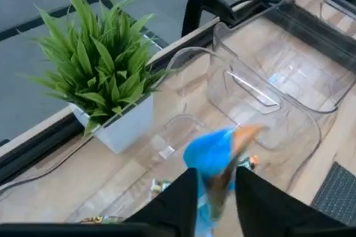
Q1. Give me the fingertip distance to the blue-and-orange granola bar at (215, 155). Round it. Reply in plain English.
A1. From the fingertips, the distance to the blue-and-orange granola bar at (215, 155) comes to 1 cm.

